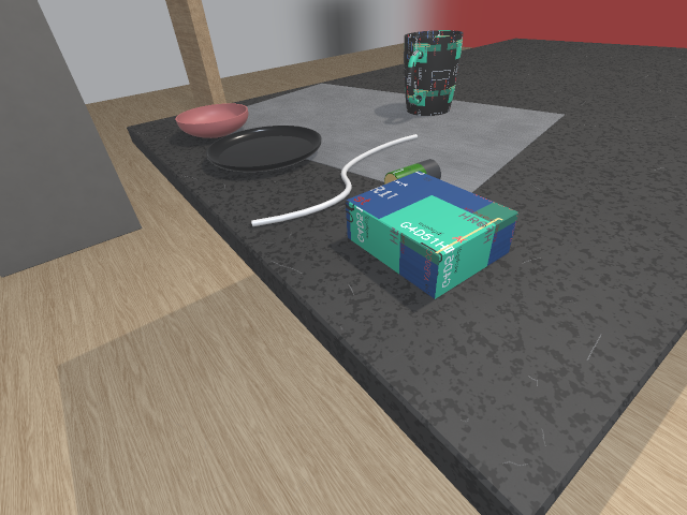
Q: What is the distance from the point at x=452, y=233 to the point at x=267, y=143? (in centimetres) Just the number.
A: 33.9
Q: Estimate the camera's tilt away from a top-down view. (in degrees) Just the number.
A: 53
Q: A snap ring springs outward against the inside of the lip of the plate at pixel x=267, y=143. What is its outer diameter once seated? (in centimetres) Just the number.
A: 14.1
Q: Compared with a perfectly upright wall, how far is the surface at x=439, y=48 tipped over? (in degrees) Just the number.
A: 1
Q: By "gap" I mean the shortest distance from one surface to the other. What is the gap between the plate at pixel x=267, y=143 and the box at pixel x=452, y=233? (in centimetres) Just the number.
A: 15.1
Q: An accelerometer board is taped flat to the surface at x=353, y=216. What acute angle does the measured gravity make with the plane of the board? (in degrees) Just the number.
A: 0
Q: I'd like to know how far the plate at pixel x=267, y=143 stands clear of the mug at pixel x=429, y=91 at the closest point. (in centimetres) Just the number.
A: 14.2
